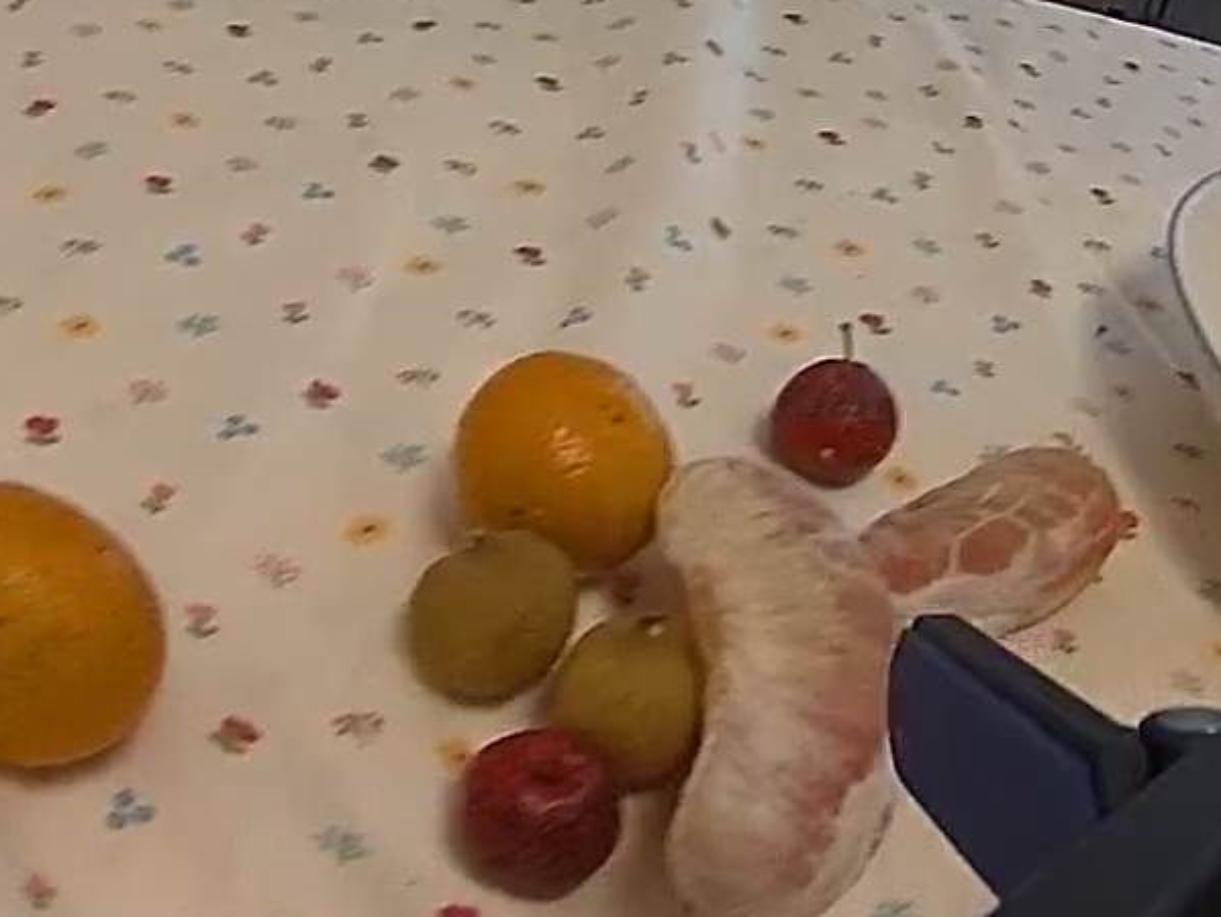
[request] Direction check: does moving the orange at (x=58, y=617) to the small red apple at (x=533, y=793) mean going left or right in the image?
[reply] right
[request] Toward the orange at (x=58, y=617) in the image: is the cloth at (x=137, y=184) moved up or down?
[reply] down
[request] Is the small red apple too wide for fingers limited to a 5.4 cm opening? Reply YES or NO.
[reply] NO
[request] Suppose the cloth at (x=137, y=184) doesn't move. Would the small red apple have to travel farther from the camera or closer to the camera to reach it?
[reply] farther
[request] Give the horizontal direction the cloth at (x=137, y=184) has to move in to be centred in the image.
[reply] right
